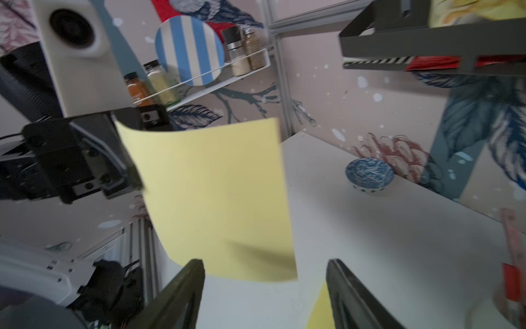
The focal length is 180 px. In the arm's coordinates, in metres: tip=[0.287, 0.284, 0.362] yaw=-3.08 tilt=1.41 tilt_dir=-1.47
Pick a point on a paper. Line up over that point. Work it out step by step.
Paper: at (210, 196)
Going straight down, the gripper lands at: (273, 287)
Gap right in the picture ≈ -0.021 m
Gap up in the picture ≈ 0.017 m
Picture right, in the arm's axes = (cos(yaw), sin(yaw)) = (cos(-3.08), sin(-3.08)) = (-0.998, -0.062)
Picture up, in the arm's axes = (-sin(yaw), cos(yaw)) = (0.062, -0.998)
Move = gap right × picture right + gap up × picture up = -0.021 × (-0.998, -0.062) + 0.017 × (0.062, -0.998) = (0.022, -0.016) m
New position = tip + move = (0.287, 0.284) + (0.022, -0.016) = (0.309, 0.268) m
Length of the move = √(0.022² + (-0.016)²) = 0.027 m
Lined up before the move (within 0.02 m)? 0.027 ≥ 0.02, so no
